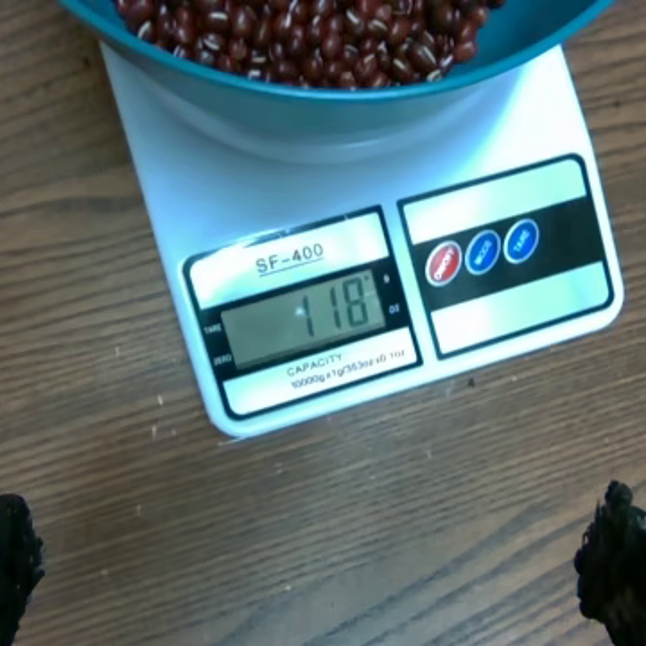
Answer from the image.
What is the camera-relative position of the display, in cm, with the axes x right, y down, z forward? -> (0.0, -0.4, 19.5)
